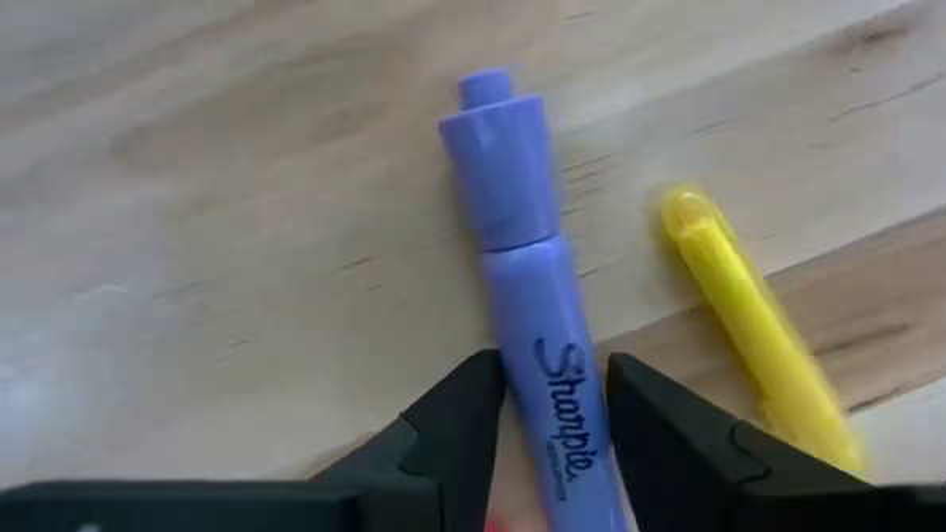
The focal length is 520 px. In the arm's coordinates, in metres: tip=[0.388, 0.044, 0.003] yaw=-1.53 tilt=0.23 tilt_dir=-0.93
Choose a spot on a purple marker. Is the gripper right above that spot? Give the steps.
Purple marker: at (536, 340)
Spot straight below the gripper: (559, 380)
Gap right in the picture ≈ -0.008 m
Gap up in the picture ≈ 0.014 m
Picture right, in the arm's axes = (cos(yaw), sin(yaw)) = (cos(-1.53), sin(-1.53)) = (0.041, -0.999)
Picture up, in the arm's axes = (-sin(yaw), cos(yaw)) = (0.999, 0.041)
Move = gap right × picture right + gap up × picture up = -0.008 × (0.041, -0.999) + 0.014 × (0.999, 0.041) = (0.014, 0.009) m
Target = tip + move = (0.388, 0.044) + (0.014, 0.009) = (0.402, 0.053) m
Distance to move = √(0.014² + 0.009²) = 0.017 m
Lined up (within 0.02 m)? 0.017 < 0.02, so yes
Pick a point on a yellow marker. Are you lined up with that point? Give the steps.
Yellow marker: at (757, 334)
Spot straight below the gripper: (559, 380)
Gap right in the picture ≈ 0.037 m
Gap up in the picture ≈ 0.012 m
Picture right, in the arm's axes = (cos(yaw), sin(yaw)) = (cos(-1.53), sin(-1.53)) = (0.041, -0.999)
Picture up, in the arm's axes = (-sin(yaw), cos(yaw)) = (0.999, 0.041)
Move = gap right × picture right + gap up × picture up = 0.037 × (0.041, -0.999) + 0.012 × (0.999, 0.041) = (0.014, -0.036) m
Target = tip + move = (0.388, 0.044) + (0.014, -0.036) = (0.402, 0.008) m
Distance to move = √(0.014² + (-0.036)²) = 0.039 m
Lined up (within 0.02 m)? 0.039 ≥ 0.02, so no
